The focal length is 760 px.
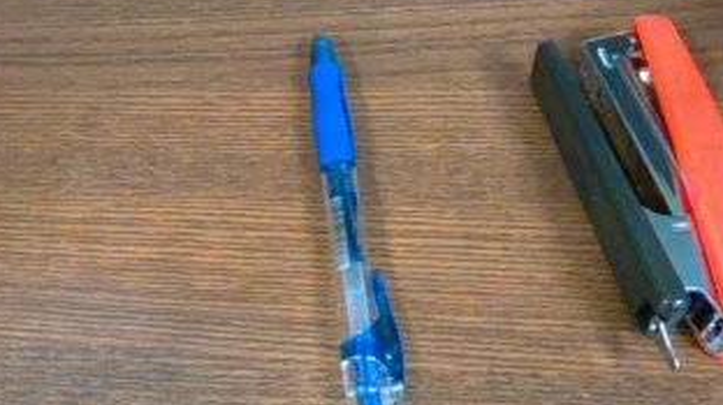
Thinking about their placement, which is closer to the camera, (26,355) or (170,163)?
(26,355)

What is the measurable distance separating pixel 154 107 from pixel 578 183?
5.42 inches

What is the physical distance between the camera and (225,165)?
24.0cm

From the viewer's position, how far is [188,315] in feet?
0.69

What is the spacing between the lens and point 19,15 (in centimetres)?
28.1

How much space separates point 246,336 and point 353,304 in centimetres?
3.2

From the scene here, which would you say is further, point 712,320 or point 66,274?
point 66,274

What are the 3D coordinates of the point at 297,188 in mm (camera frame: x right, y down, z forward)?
(-20, -4, 235)

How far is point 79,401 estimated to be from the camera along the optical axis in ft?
0.65

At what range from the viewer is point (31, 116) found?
0.25 m

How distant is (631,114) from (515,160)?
0.03m

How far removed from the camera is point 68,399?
19.8 centimetres

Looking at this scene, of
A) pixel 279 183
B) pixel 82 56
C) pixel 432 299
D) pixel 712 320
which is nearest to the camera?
pixel 712 320

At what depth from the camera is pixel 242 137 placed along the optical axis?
24.6cm

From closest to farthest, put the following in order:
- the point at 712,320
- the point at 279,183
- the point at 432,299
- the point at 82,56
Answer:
the point at 712,320, the point at 432,299, the point at 279,183, the point at 82,56

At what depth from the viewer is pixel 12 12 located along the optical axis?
282 mm

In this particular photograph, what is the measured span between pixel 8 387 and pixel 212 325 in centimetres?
6.1

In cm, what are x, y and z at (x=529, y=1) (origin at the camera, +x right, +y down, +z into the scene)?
(5.7, -7.0, 27.5)

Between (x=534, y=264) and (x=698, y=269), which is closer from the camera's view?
(x=698, y=269)

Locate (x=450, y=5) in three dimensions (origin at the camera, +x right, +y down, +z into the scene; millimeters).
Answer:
(30, -69, 275)

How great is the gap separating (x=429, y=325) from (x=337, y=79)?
8.4cm

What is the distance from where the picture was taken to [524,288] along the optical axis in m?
0.22

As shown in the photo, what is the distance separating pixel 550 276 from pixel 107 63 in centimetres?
16.7
